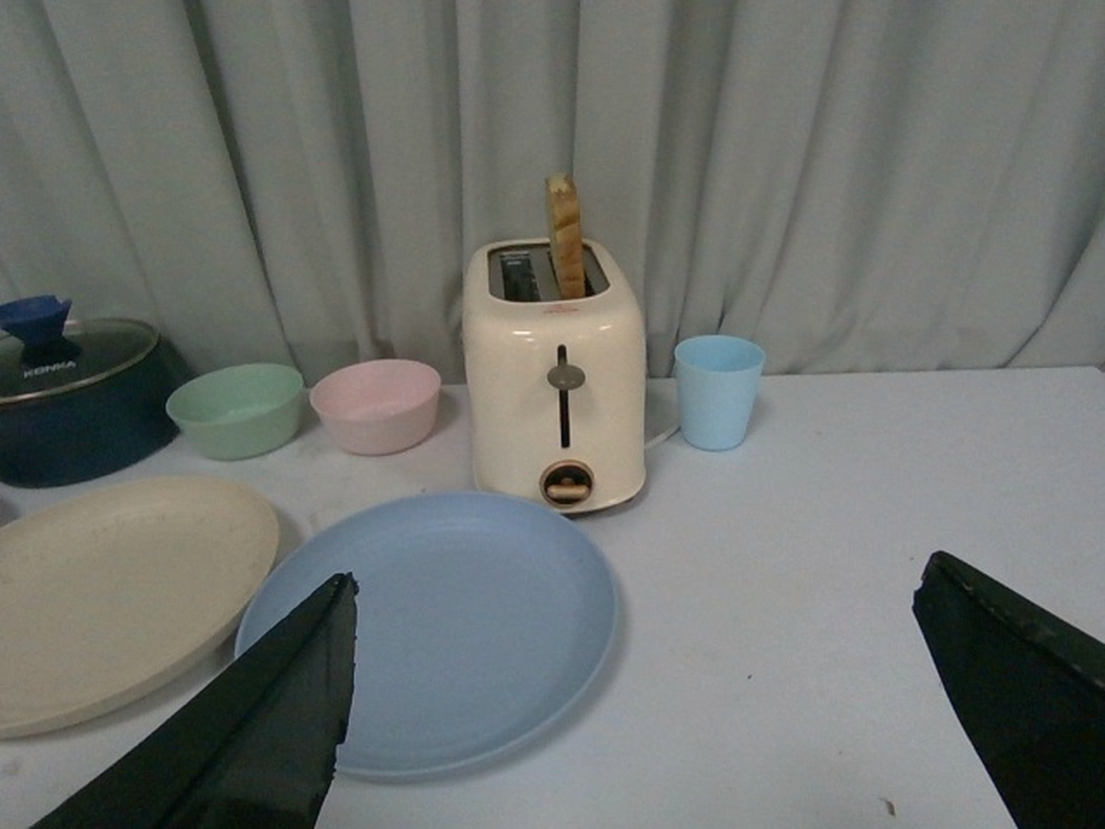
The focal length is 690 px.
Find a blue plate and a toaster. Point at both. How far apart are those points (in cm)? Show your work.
Blue plate: at (486, 596), depth ≈ 45.4 cm
Toaster: at (555, 367), depth ≈ 45.8 cm
Offset in the image plane ≈ 15.8 cm
Depth offset = 45.8 - 45.4 = 0.4 cm
Straight-line distance = √(offset in the image plane² + depth offset²) = √(15.8² + 0.4²) = 15.8 cm
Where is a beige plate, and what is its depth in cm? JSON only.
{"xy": [128, 577], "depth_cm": 47.4}
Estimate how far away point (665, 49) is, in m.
0.523
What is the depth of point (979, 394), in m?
0.685
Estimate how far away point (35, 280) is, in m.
0.639
